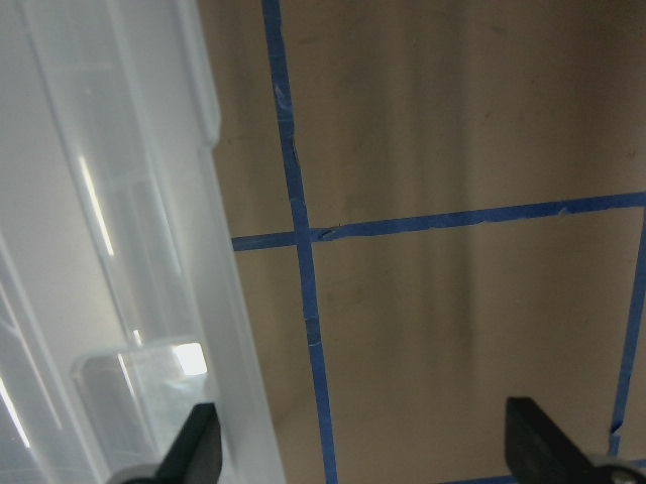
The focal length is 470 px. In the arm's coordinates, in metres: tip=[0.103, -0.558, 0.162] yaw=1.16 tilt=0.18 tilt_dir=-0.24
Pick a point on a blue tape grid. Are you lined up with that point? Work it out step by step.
Blue tape grid: at (304, 236)
Going straight down, the gripper lands at: (334, 255)
Error right in the image ≈ -0.021 m
Error up in the image ≈ 0.015 m
Image right, in the arm's axes = (cos(yaw), sin(yaw)) = (cos(1.16), sin(1.16)) = (0.399, 0.917)
Image up, in the arm's axes = (-sin(yaw), cos(yaw)) = (-0.917, 0.399)
Move = error right × image right + error up × image up = -0.021 × (0.399, 0.917) + 0.015 × (-0.917, 0.399) = (-0.022, -0.013) m
Target = tip + move = (0.103, -0.558) + (-0.022, -0.013) = (0.081, -0.571) m
Length of the move = √((-0.022)² + (-0.013)²) = 0.026 m
Lined up (within 0.02 m)? 0.026 ≥ 0.02, so no
